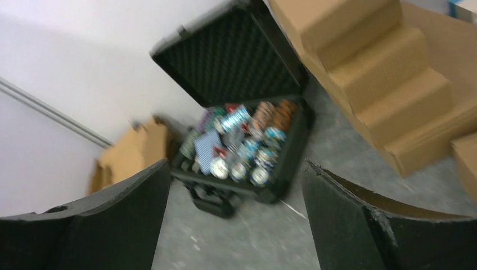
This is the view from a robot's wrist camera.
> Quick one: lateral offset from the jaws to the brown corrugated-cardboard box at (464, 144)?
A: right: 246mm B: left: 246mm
A
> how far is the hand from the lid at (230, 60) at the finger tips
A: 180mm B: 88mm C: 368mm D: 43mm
C
